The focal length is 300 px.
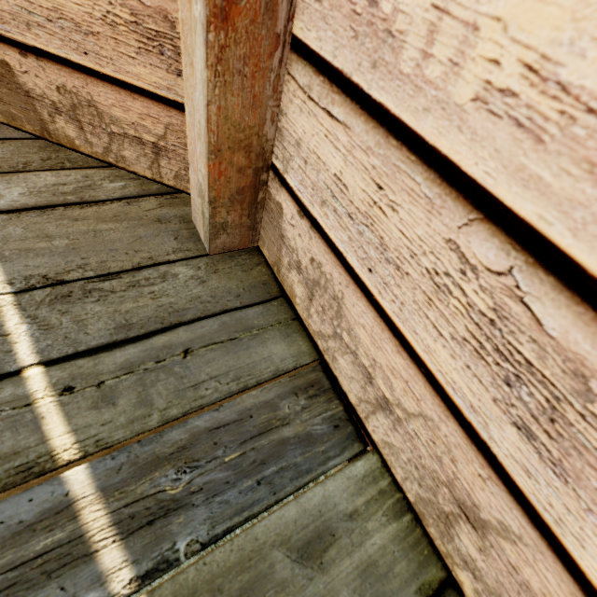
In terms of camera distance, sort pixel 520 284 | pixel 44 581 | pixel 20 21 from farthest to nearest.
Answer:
pixel 20 21 → pixel 44 581 → pixel 520 284

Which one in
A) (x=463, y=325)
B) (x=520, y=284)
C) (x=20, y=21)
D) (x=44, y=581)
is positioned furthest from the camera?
(x=20, y=21)

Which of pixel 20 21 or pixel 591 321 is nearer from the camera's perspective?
pixel 591 321

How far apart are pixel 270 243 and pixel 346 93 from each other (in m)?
0.49

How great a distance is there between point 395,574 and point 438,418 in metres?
0.33

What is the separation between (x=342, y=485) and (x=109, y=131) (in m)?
1.25

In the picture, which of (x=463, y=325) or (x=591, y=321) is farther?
(x=463, y=325)

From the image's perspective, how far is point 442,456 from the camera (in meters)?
0.53

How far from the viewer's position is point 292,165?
0.70 m

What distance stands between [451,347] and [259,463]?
0.46 meters

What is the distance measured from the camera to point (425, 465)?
1.87 feet

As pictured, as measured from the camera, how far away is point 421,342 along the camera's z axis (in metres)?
0.50

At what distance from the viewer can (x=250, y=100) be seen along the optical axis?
2.10 ft

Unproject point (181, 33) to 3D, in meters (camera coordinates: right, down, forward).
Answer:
(-0.25, -0.56, 0.63)

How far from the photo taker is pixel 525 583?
45 cm

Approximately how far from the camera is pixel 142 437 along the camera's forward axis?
626 millimetres

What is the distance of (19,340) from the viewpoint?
67 centimetres

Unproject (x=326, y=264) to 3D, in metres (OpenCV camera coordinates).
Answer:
(0.07, -0.08, 0.68)

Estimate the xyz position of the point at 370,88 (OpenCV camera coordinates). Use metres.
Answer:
(0.11, -0.32, 0.46)

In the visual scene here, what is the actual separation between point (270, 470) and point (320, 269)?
0.46 m

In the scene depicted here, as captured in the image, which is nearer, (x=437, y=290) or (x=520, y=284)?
(x=520, y=284)

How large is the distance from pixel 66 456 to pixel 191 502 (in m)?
0.25

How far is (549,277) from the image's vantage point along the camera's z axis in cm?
32
